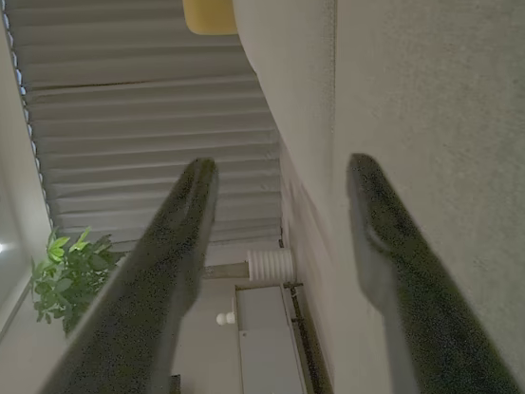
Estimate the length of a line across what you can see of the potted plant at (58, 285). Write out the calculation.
True size ≈ 66.1 cm
Edge pixels: (37, 318), (88, 242)
Apparent size = √((88 − 37)² + (318 − 242)²) = 92 px
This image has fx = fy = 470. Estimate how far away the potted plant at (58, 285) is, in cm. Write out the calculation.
Distance from the camera = focal length × true size / apparent size = 470 × 66.1 / 92 = 337.7 cm
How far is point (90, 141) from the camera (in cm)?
395.0
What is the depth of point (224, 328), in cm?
333.7
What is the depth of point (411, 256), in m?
0.073
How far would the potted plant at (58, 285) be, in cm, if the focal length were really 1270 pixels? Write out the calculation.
Distance from the camera = focal length × true size / apparent size = 1270 × 66.1 / 92 = 912.5 cm
